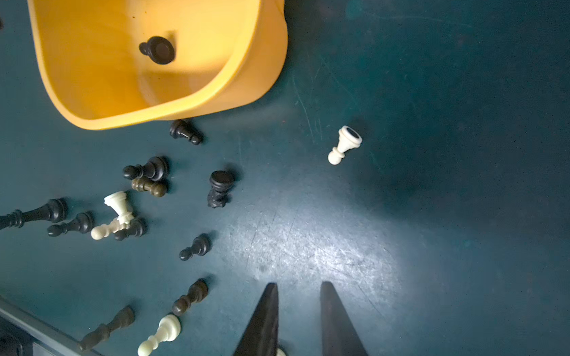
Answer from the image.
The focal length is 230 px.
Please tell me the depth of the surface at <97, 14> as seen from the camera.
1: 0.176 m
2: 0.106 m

1

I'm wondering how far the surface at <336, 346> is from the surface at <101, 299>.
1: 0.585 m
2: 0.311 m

2

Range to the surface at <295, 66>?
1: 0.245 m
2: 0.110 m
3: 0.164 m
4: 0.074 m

3

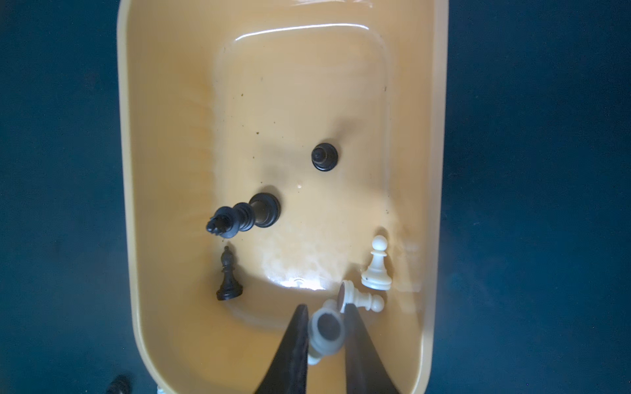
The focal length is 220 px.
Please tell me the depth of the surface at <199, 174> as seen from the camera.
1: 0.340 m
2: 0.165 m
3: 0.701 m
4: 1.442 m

2

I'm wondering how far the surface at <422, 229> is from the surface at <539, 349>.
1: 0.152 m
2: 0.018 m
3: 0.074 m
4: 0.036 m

1

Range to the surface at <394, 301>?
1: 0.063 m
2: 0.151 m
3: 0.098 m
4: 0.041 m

2

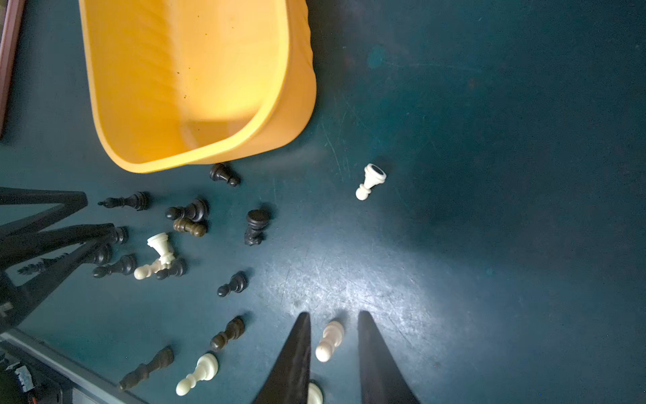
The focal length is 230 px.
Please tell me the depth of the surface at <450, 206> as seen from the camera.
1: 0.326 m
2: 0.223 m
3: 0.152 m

3

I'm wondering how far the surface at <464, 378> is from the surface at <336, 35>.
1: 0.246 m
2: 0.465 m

1

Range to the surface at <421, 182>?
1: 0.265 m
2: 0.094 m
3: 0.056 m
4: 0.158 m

4

